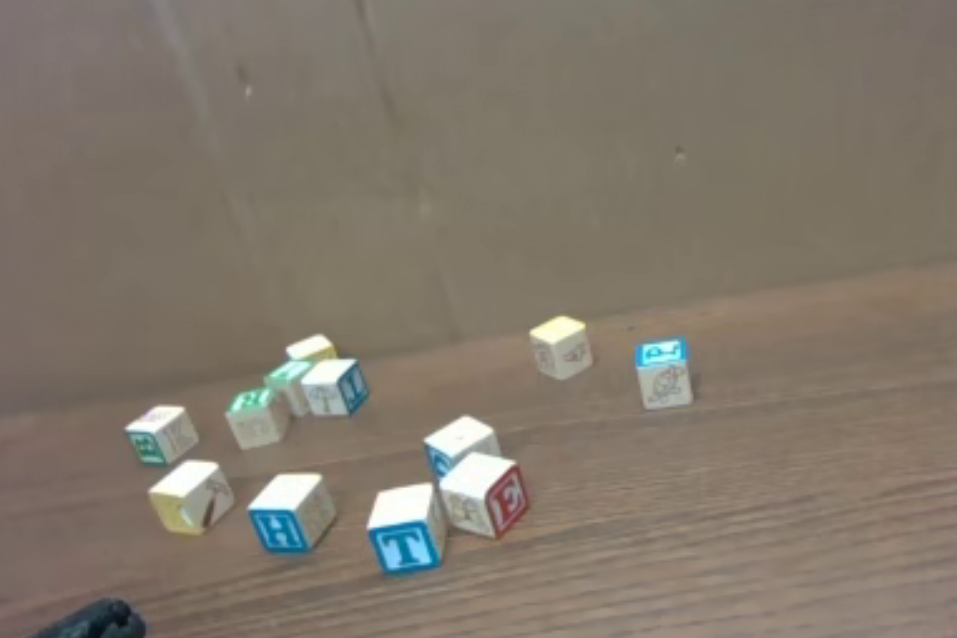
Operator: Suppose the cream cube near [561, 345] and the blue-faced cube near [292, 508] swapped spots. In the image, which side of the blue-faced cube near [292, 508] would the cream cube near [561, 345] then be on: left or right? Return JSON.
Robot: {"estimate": "left"}
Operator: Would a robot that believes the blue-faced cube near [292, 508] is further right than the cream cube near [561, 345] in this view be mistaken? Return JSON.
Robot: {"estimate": "yes"}
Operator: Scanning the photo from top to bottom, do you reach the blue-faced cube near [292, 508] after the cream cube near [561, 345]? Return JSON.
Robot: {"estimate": "yes"}
